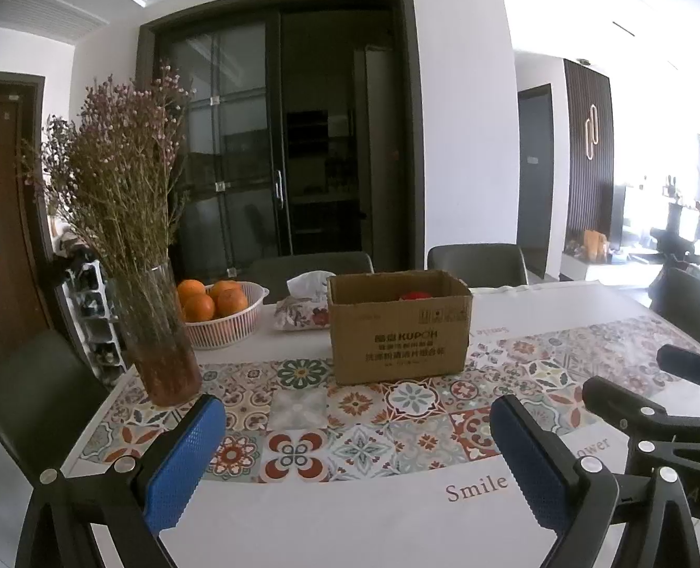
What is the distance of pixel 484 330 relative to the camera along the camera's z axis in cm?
68.2

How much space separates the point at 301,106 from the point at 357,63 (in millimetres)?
422

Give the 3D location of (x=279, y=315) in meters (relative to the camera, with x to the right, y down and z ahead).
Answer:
(-0.162, 0.071, 0.725)

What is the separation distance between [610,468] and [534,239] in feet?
11.011

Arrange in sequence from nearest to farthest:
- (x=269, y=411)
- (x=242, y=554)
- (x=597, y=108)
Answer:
(x=242, y=554)
(x=269, y=411)
(x=597, y=108)

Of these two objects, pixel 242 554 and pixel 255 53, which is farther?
pixel 255 53

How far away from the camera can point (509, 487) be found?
0.304 metres

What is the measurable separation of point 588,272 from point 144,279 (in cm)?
298.6

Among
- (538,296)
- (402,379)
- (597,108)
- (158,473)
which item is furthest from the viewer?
(597,108)

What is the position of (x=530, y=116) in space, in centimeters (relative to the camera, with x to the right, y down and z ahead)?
(193.1, -187.4, 275.2)

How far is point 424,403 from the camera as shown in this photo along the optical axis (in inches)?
18.75

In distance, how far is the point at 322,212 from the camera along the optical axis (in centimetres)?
186.3

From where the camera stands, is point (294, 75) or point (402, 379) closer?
point (402, 379)

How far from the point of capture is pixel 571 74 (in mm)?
1971

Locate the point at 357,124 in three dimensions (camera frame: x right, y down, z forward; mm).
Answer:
(41, -936, 1723)

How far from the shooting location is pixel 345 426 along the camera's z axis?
44.1 centimetres

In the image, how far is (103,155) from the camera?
0.315 metres

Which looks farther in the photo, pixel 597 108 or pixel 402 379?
pixel 597 108

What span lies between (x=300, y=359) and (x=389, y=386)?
0.632 ft

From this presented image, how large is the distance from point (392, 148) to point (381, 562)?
186.9 centimetres

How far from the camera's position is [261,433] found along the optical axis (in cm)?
43.0

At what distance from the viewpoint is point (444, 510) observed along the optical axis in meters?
0.292

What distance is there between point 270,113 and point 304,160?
35.1 centimetres
